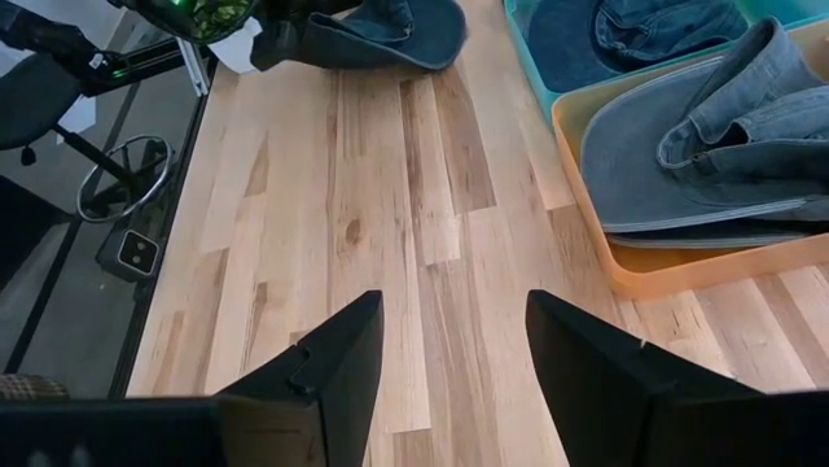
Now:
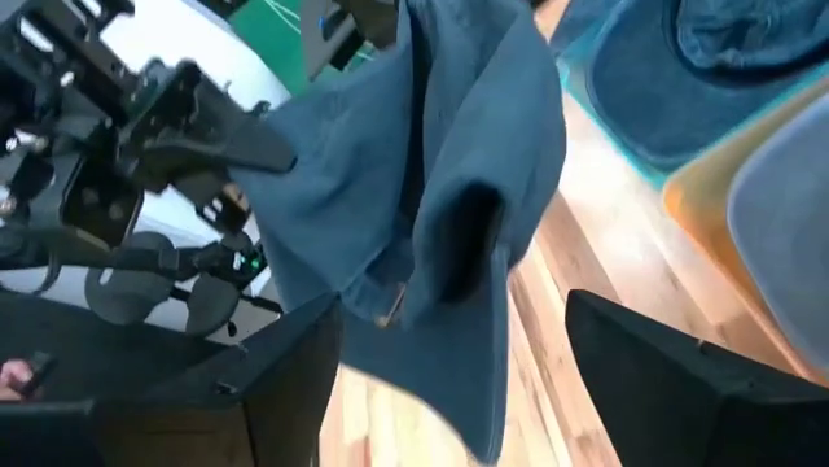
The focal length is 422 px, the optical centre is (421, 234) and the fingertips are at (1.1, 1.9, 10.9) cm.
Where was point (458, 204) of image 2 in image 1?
out of view
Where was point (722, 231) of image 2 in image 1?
[575, 148]
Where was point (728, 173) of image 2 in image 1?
[594, 110]
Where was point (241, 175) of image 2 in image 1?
out of view
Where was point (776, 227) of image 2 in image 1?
[608, 154]
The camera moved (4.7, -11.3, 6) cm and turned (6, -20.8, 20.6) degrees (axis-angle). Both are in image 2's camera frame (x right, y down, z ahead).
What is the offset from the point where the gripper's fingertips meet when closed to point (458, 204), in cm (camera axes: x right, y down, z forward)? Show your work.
In image 1: out of view, so can't triangulate
Depth: about 11.9 cm
Right of the camera = (x - centre x) * depth / focal length = (458 - 421) * 11.9 / 422 = 1.0 cm
Down from the camera = (y - centre y) * depth / focal length = (204 - 234) * 11.9 / 422 = -0.8 cm
From the fingertips = (right, down, depth) - fingertips = (1.0, -0.8, 11.9) - (1.1, 1.9, 10.9) = (-0.1, -2.7, 1.0) cm
Would the fingertips close on that exact spot? no
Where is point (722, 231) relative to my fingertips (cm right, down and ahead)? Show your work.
In image 1: (575, 148)
Lens distortion: small
Corrected for the turn = (575, 148) rotated by (-6, 20.8, -20.6) degrees = (730, 91)
Disparity in y = 91 - 231 = -140 px
Pixels from centre = 91 - 234 = -143 px
Depth = (focal length * move down - pixels from centre * move ahead) / disparity = (422 * (-11.3) - (-143) * 6) / (-140) = (-4768.6 - (-858)) / (-140) = -3910.6 / (-140) = 27.9 cm
Right of the camera: about 20.1 cm
Down from the camera: about -0.2 cm
From the fingertips = (right, down, depth) - fingertips = (20.1, -0.2, 27.9) - (1.1, 1.9, 10.9) = (19.0, -2.1, 17.0) cm
Would the fingertips close on that exact spot? no
